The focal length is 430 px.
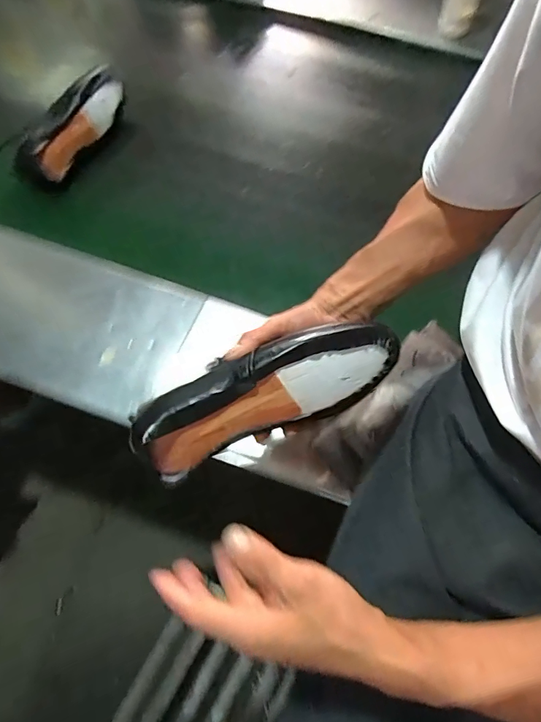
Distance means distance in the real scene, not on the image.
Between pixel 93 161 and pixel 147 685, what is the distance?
104.7 cm

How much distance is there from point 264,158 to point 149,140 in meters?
0.229

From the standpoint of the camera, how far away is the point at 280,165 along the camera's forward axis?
0.873 metres

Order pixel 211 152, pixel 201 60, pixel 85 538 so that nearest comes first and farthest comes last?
pixel 211 152, pixel 201 60, pixel 85 538

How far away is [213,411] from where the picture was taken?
1.271ft

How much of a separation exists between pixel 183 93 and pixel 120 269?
0.453 meters

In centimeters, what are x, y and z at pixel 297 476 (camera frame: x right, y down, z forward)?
(4.3, 16.3, 59.5)

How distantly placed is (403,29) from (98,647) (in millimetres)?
1826

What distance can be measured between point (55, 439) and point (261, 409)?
1.223m

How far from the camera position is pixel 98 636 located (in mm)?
1330

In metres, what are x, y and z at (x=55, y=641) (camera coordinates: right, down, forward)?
(-0.587, 0.792, 1.284)

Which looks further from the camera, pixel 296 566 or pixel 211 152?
pixel 211 152

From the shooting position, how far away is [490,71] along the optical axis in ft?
0.941

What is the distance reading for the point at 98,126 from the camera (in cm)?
89.3

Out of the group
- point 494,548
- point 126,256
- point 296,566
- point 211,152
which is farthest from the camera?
point 211,152

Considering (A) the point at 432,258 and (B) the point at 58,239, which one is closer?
(A) the point at 432,258

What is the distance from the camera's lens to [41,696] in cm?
122.5

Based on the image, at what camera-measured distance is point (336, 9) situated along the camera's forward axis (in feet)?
3.364

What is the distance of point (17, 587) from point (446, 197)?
144.5 centimetres

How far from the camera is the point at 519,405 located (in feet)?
1.060

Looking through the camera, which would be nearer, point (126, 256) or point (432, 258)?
point (432, 258)

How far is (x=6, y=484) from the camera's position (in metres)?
1.327

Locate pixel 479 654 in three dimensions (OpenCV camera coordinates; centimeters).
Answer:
(14.2, 19.9, 26.5)
